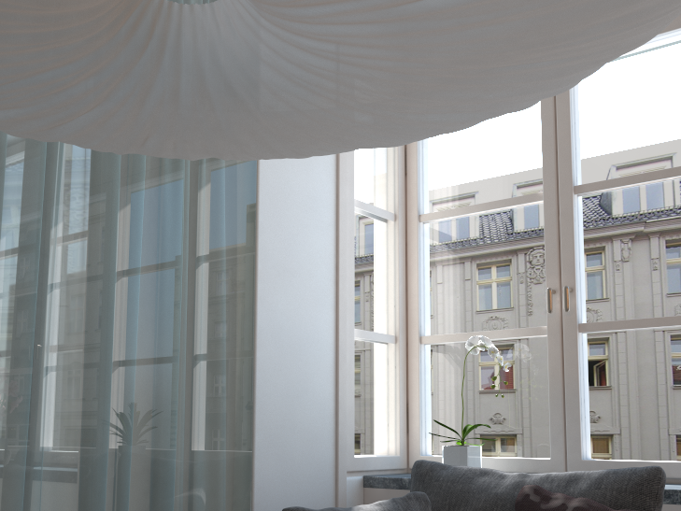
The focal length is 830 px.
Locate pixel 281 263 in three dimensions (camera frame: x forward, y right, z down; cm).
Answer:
(295, -21, 3)

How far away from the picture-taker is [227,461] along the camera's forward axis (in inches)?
102

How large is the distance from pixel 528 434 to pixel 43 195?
205 feet

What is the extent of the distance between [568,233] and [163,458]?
174cm

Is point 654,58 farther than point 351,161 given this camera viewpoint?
Yes

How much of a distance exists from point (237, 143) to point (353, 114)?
223 millimetres

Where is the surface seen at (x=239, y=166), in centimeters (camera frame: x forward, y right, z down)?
(284, -34, -30)

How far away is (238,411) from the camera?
2.67 meters

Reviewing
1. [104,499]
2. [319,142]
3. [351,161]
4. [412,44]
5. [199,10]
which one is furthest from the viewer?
[351,161]

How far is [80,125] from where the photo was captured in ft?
4.32

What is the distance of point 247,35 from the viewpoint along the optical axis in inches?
44.2

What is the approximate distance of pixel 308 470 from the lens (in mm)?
2917

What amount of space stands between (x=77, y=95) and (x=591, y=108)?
97.8ft

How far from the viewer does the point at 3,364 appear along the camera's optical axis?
2033 millimetres

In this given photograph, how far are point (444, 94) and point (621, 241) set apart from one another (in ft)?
203

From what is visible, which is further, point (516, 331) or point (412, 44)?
point (516, 331)

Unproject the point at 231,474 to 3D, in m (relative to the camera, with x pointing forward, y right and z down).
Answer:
(2.61, -0.35, 0.70)

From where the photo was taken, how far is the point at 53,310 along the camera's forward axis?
7.13 feet

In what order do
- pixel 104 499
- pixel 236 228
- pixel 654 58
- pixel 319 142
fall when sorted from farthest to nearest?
pixel 654 58 → pixel 236 228 → pixel 104 499 → pixel 319 142

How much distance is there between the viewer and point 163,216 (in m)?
2.53

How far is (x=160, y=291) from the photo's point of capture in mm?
2478

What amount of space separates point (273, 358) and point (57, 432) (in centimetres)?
89

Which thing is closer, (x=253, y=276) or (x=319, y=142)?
(x=319, y=142)
